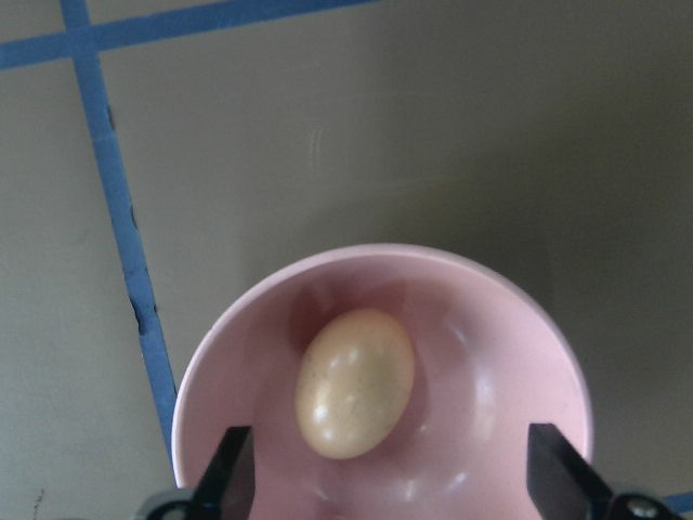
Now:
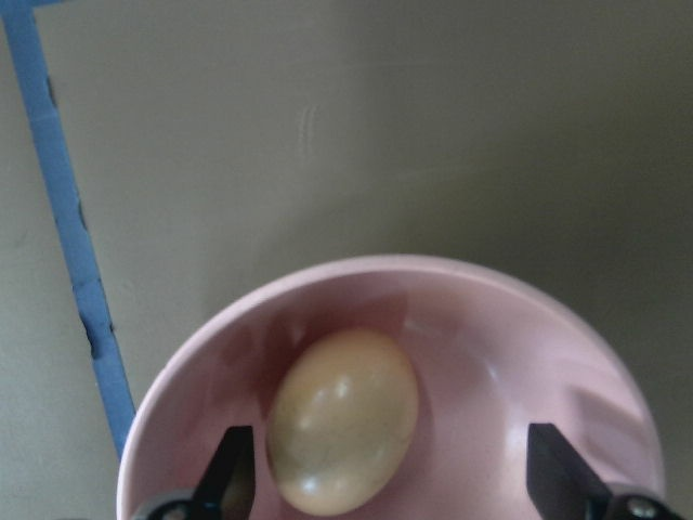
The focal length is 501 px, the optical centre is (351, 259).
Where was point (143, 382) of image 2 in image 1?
[181, 354]
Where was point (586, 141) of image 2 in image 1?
[541, 156]
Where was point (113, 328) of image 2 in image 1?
[156, 309]
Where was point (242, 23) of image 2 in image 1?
[264, 63]
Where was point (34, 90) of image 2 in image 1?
[96, 116]
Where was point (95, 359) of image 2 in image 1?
[141, 334]
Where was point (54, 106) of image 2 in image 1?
[113, 129]
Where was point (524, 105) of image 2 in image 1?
[490, 127]
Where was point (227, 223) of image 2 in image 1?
[251, 223]
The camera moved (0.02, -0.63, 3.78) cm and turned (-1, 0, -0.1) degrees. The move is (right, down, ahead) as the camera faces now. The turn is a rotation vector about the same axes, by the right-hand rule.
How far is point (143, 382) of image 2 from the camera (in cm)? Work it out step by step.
In image 1: (181, 354)
Lens distortion: small
Corrected for the turn = (181, 354) rotated by (1, 0, 0.1) degrees = (181, 345)
Disparity in x = 181 - 143 = 38 px
Pixels from centre = 181 - 351 = -170 px
Depth = (focal length × move right - pixels from centre × move ahead) / disparity = (501 × 0.02 - (-170) × 3.78) / 38 = (10.02 - (-642.6)) / 38 = 652.62 / 38 = 17.2 cm
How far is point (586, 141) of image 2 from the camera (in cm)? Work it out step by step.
In image 1: (541, 156)
Lens distortion: small
Corrected for the turn = (541, 156) rotated by (1, 0, 0.1) degrees = (542, 147)
Disparity in x = 542 - 586 = -44 px
Pixels from centre = 542 - 351 = 191 px
Depth = (focal length × move right - pixels from centre × move ahead) / disparity = (501 × 0.02 - 191 × 3.78) / (-44) = (10.02 - 721.98) / (-44) = -711.96 / (-44) = 16.2 cm
